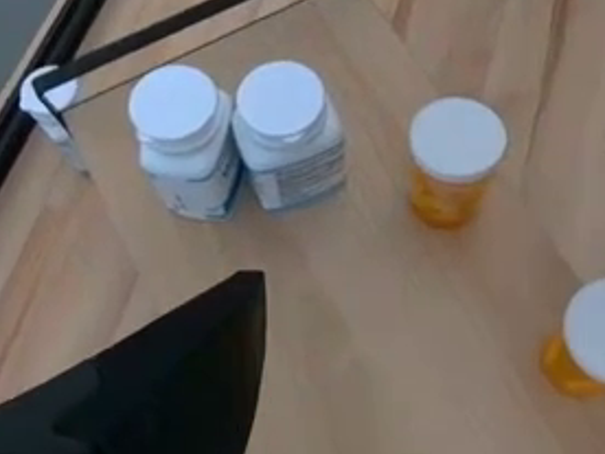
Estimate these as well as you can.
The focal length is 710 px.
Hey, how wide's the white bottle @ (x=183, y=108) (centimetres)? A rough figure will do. I'd say 4 cm.
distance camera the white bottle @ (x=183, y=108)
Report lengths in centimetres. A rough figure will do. I'd say 31 cm.
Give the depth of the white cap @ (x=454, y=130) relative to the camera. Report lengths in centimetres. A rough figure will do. That's 33 cm.
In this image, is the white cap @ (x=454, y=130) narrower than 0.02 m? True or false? False.
